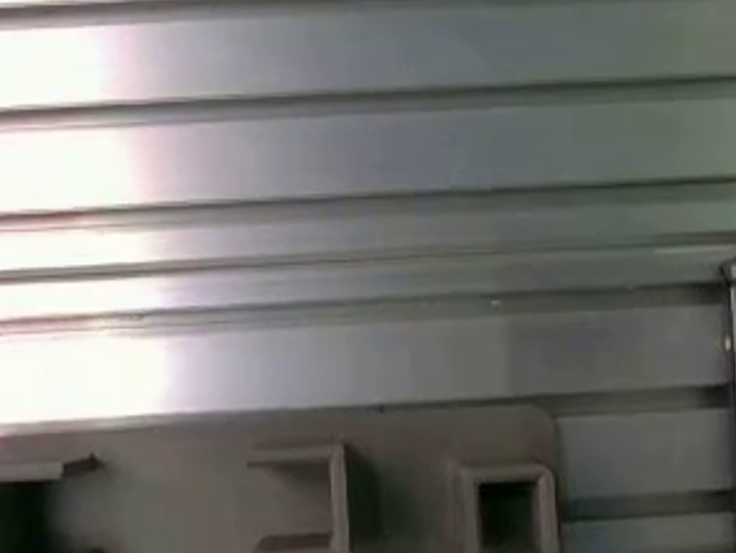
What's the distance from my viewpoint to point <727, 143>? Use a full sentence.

The z-distance from the camera to point <727, 143> is 39.2 centimeters.

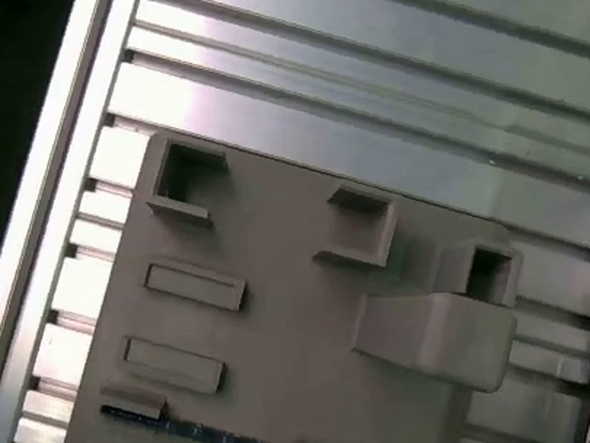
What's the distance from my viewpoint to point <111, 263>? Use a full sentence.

The z-distance from the camera to point <111, 263> is 32.6 centimeters.

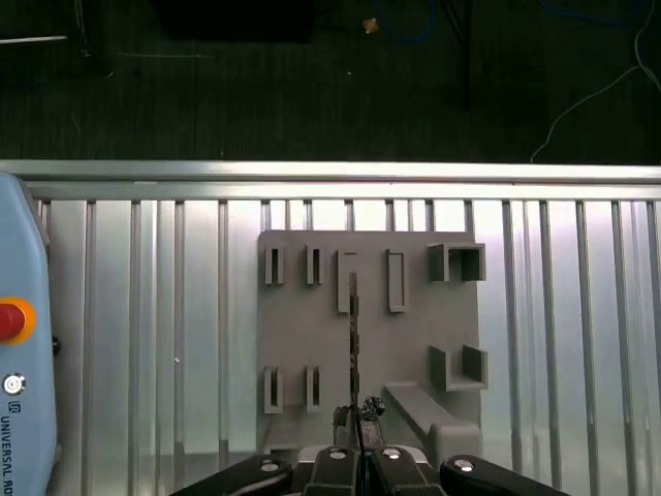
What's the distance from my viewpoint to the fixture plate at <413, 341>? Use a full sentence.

The z-distance from the camera to the fixture plate at <413, 341> is 38.3 centimeters.

